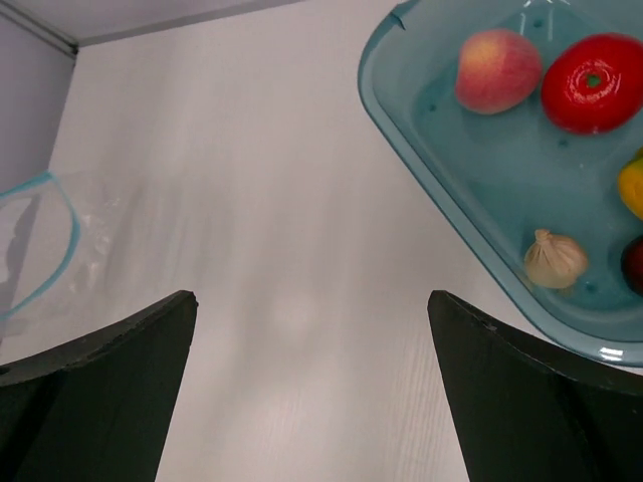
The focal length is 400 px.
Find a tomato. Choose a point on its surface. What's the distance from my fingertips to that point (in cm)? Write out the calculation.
Where the fingertips would meet: pixel (311, 297), depth ≈ 14.9 cm
Tomato: pixel (593, 85), depth ≈ 30.0 cm
Forward = object depth - fingertip depth = 30.0 - 14.9 = 15.1 cm
Right of the fingertips ≈ 21.4 cm
Down from the fingertips ≈ -14.3 cm
Straight-line distance = sqrt(forward^2 + right^2 + down^2) = sqrt(15.1^2 + 21.4^2 + (-14.3)^2) = 29.8 cm
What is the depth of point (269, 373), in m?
0.450
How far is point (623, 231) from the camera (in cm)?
33.1
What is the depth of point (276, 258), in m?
0.476
